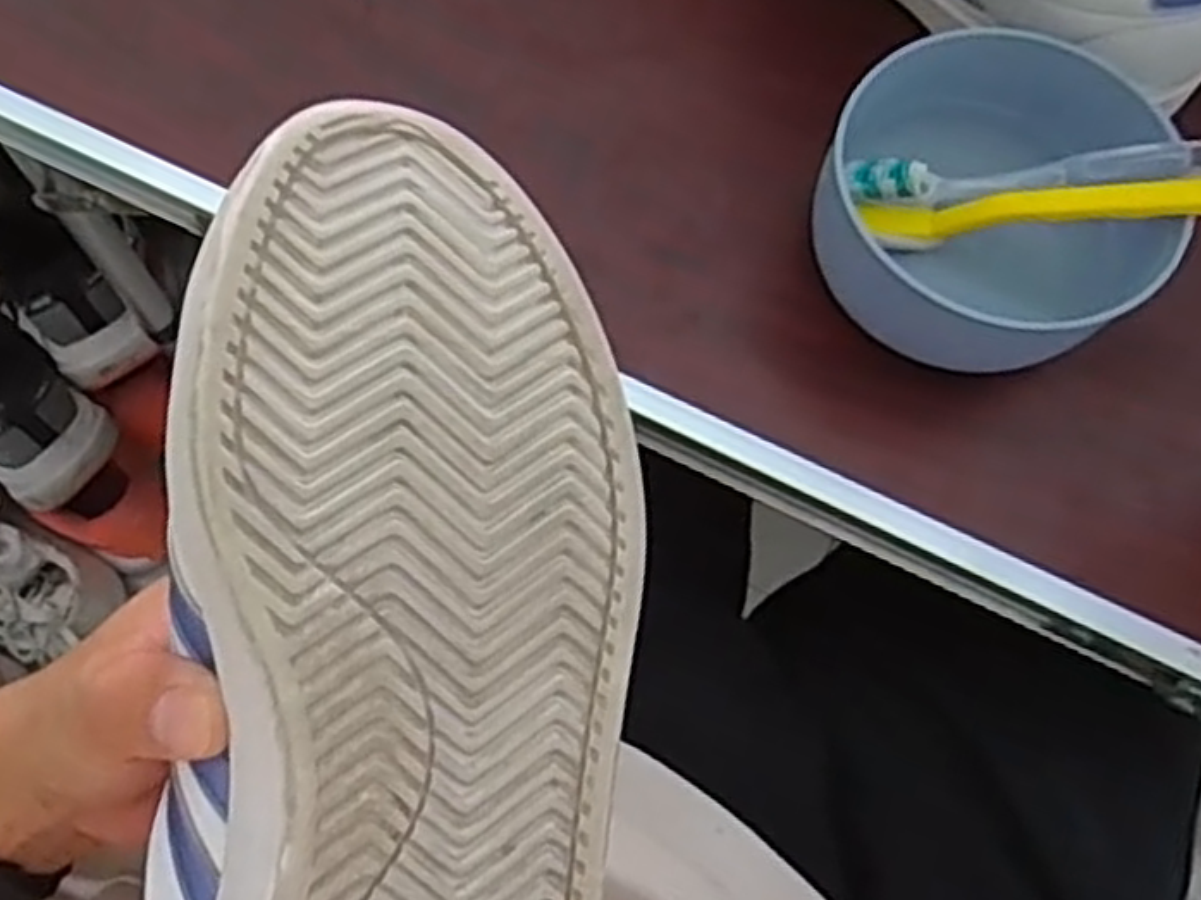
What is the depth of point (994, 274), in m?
0.357
